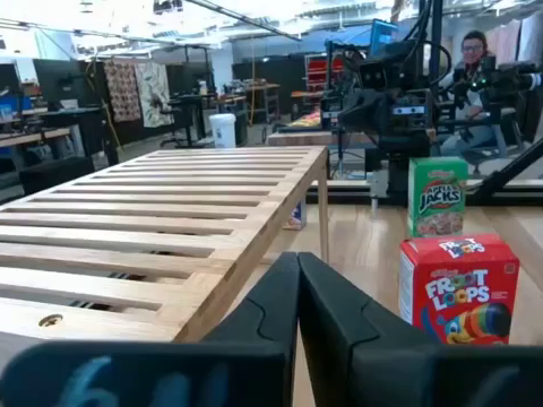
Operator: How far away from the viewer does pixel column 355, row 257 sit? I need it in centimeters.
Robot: 53.5 cm
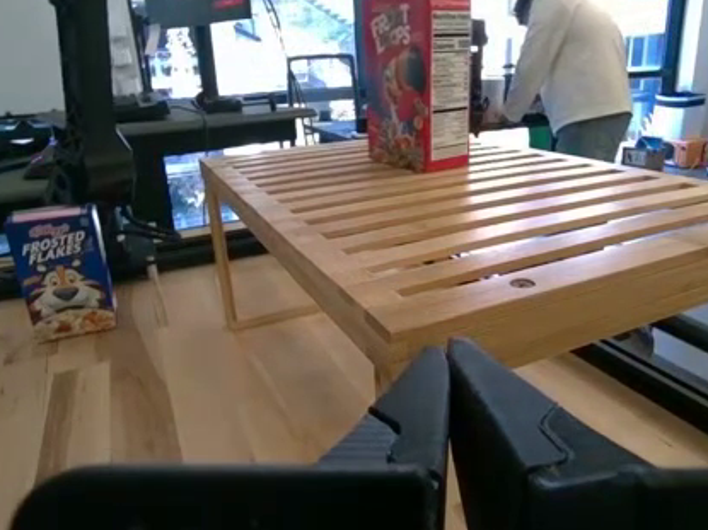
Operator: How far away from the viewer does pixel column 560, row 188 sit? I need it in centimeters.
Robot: 31.9 cm
